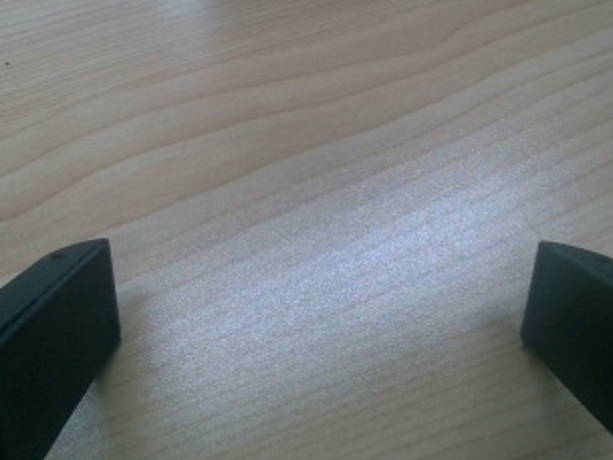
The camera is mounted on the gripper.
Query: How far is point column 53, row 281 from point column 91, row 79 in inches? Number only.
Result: 3.4
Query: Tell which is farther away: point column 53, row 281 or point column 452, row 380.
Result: point column 452, row 380
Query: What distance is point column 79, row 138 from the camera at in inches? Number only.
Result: 4.8
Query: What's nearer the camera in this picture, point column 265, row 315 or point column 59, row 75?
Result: point column 265, row 315
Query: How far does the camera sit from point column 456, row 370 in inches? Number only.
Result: 3.9
